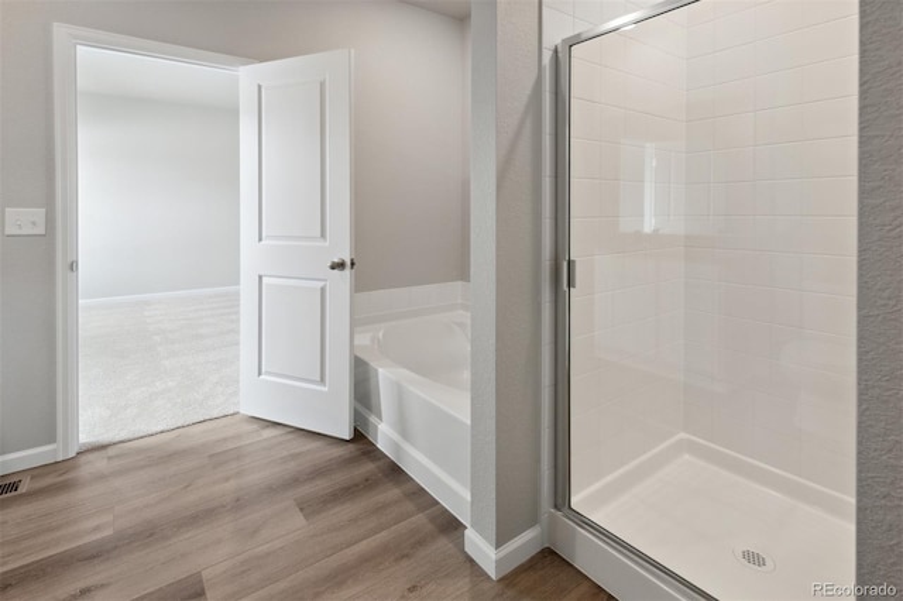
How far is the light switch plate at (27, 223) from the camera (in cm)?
224.2
